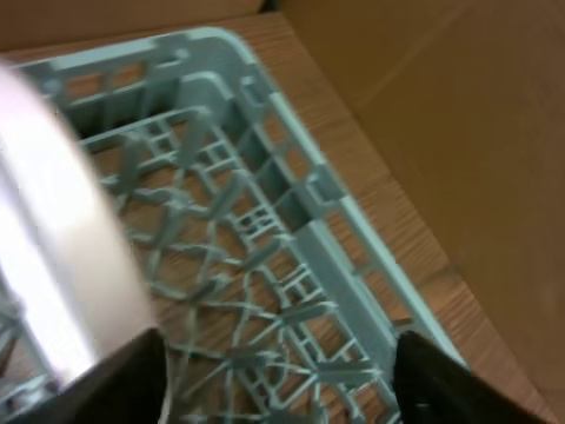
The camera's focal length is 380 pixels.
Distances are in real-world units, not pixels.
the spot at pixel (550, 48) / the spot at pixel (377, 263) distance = 20.9 centimeters
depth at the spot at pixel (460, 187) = 38.5 centimeters
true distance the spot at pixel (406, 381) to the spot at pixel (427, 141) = 34.6 centimeters
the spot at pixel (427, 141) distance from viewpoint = 39.2 centimeters
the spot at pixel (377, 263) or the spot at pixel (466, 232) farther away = the spot at pixel (466, 232)
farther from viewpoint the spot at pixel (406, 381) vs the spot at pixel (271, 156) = the spot at pixel (271, 156)
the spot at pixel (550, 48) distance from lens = 28.6 centimeters
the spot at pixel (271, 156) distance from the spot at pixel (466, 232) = 23.0 centimeters
